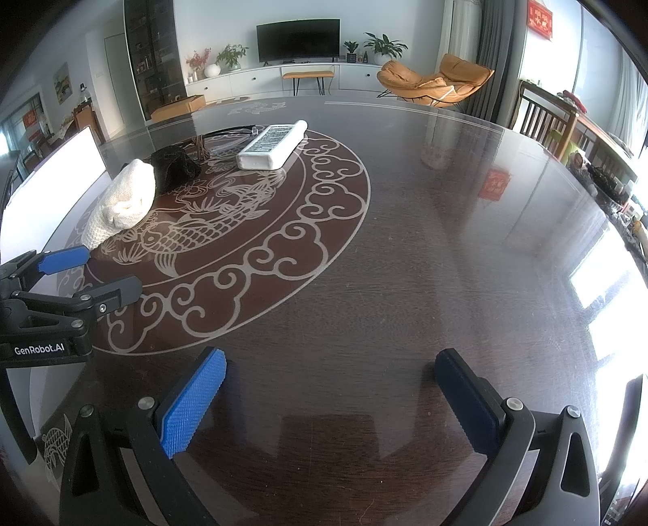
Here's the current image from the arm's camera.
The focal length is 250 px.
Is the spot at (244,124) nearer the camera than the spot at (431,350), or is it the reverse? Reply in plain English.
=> The spot at (431,350) sits closer.
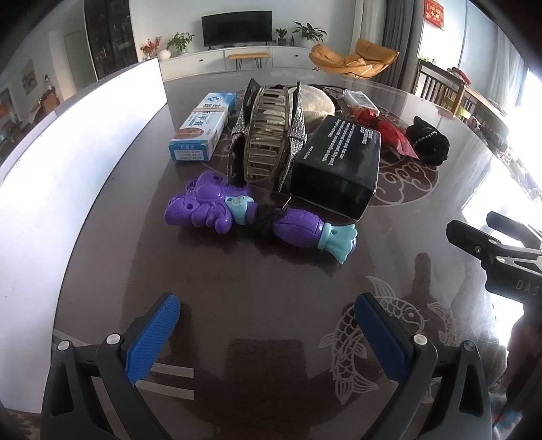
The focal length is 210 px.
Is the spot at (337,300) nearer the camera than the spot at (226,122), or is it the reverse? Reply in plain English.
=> The spot at (337,300) sits closer.
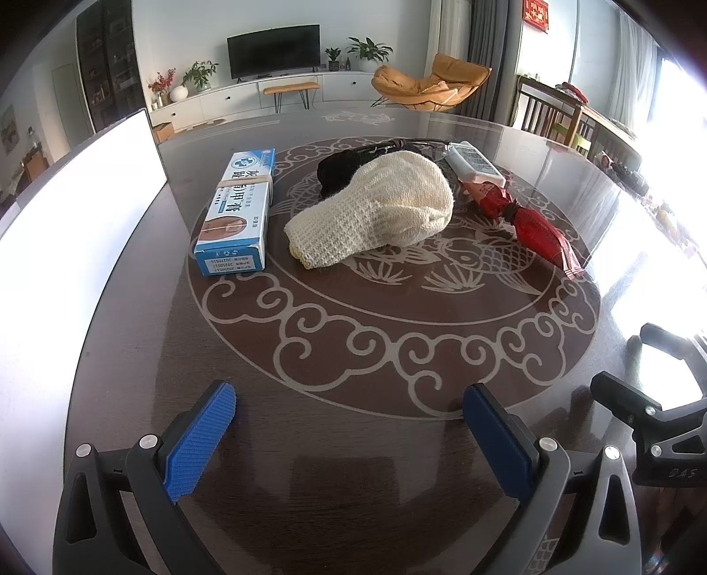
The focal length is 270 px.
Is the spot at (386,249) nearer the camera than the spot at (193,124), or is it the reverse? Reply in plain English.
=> The spot at (386,249) sits closer.
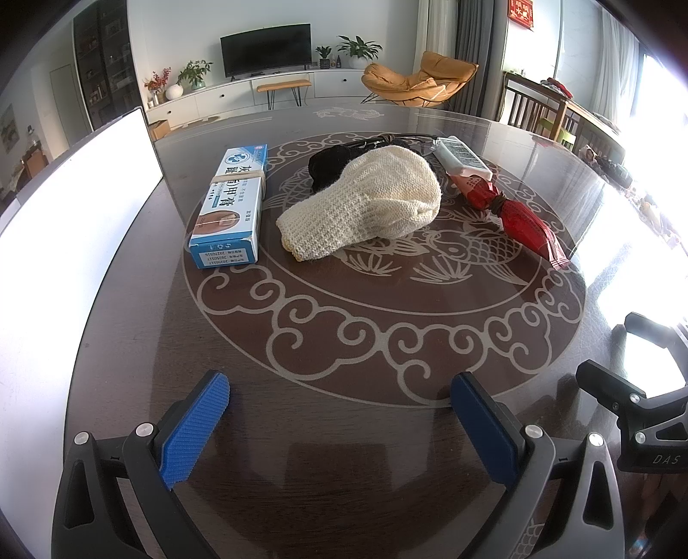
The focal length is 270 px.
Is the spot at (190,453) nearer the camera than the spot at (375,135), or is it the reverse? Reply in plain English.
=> The spot at (190,453) sits closer.
